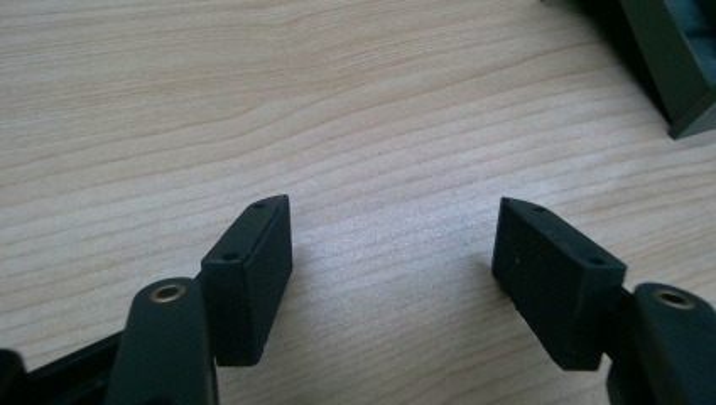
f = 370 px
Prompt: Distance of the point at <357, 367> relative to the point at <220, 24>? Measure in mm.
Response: 153 millimetres.

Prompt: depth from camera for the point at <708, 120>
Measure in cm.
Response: 12.7 centimetres.

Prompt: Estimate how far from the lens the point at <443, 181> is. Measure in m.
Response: 0.123 metres.

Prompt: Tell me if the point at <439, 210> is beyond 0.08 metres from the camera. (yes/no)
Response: Yes.

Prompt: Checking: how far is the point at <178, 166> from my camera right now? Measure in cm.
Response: 12.4 centimetres.

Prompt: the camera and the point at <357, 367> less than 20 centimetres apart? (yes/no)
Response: Yes.

